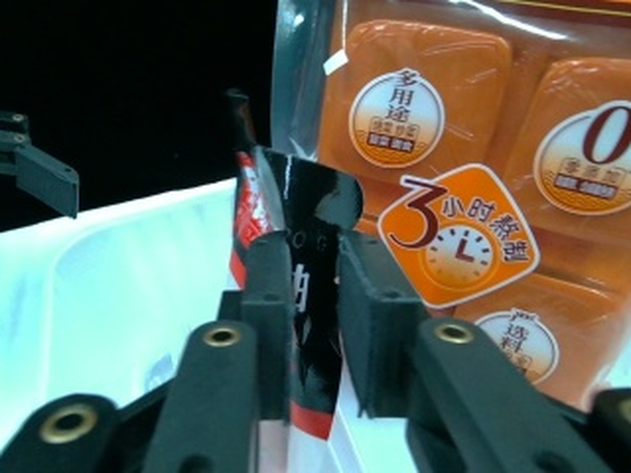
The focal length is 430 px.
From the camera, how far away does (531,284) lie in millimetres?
173

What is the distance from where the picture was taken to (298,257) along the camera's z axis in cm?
11.3

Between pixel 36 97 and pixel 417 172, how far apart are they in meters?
1.004

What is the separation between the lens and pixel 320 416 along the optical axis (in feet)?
0.358

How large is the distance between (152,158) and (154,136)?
0.211 feet

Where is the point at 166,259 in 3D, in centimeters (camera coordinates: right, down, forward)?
(-7.2, 1.1, 20.2)

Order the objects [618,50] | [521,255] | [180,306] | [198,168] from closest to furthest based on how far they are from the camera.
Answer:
[618,50] < [521,255] < [180,306] < [198,168]

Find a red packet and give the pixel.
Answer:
[300, 286]

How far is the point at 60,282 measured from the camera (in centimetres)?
16.3

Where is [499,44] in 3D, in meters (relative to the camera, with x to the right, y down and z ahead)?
(0.061, -0.064, 0.149)

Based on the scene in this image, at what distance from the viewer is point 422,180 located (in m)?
0.171

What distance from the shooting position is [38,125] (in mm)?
918

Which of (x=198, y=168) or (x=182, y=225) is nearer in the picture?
(x=182, y=225)

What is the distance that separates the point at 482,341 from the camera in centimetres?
7.3

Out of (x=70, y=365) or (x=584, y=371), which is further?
(x=584, y=371)

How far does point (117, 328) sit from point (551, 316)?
189 millimetres

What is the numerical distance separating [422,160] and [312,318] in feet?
0.285

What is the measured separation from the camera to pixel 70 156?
98.1 centimetres
